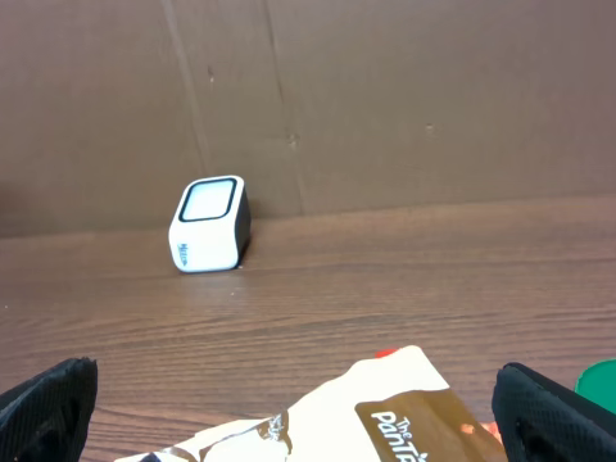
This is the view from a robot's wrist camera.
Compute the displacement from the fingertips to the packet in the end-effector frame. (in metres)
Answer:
right: 0.050 m, down: 0.126 m, forward: 0.102 m
